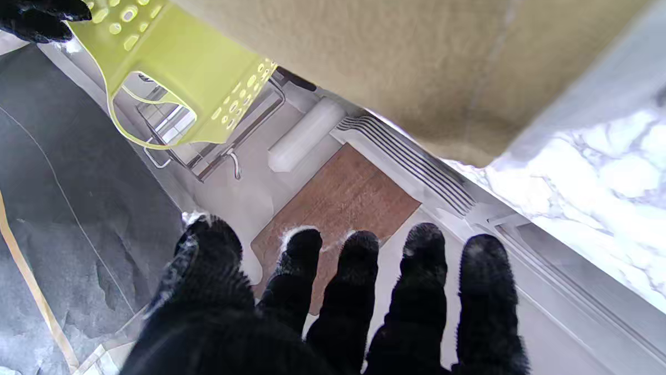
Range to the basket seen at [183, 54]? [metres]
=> 0.287 m
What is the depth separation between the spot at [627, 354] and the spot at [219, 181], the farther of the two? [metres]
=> 0.173 m
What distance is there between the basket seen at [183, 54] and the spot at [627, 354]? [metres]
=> 0.607 m
